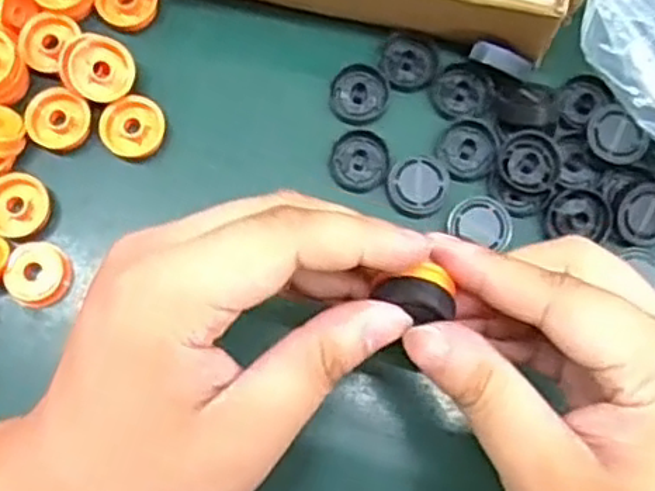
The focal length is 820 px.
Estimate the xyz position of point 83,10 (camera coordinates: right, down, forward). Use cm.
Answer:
(-10.3, -9.9, 34.5)

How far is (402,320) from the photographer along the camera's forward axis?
0.24 meters

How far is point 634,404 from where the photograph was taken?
0.713 ft

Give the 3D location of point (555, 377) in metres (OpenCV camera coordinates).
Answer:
(0.077, 0.044, 0.277)

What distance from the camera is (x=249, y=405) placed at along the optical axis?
0.23m

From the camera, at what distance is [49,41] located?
344 mm

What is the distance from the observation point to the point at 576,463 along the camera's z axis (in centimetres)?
22.2

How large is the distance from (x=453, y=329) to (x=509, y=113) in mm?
132

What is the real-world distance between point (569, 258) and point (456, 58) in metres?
0.13

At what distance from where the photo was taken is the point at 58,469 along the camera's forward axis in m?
0.23

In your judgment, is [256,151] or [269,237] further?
[256,151]

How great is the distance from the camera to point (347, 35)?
1.158 feet

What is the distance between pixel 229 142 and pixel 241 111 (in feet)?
0.05

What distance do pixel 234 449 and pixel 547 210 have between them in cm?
17.4

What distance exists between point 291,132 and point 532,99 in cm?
10.2

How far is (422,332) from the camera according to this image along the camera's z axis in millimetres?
237

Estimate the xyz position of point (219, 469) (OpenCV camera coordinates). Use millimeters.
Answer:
(-29, 60, 223)

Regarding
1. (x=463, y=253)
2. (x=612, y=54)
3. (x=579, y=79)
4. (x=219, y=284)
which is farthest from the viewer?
(x=579, y=79)

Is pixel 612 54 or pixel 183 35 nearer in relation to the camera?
pixel 612 54

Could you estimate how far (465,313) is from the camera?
260 millimetres

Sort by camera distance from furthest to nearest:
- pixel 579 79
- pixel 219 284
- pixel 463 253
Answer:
pixel 579 79
pixel 463 253
pixel 219 284

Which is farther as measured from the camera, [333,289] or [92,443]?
[333,289]

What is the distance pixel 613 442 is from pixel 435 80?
0.594 ft
